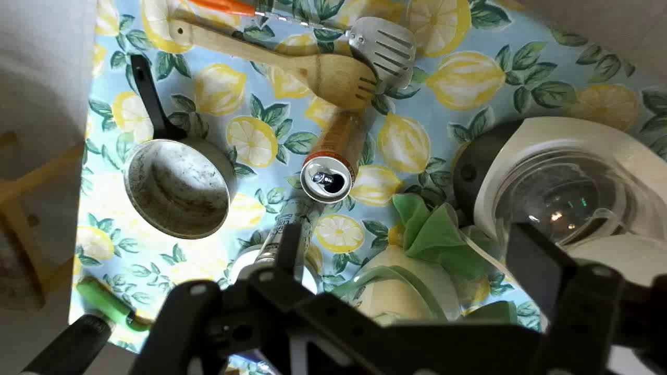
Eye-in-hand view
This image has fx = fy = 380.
With respect to the brown can at (330, 170), what is the relative position of the wooden spork at (336, 76) along the camera's left/right, up/down and forward/back axes? Right 0.7 centimeters, up 12.5 centimeters, forward 9.8 centimeters.
Is the brown can at (330, 170) less than 3.3 centimeters in width? Yes or no? No.
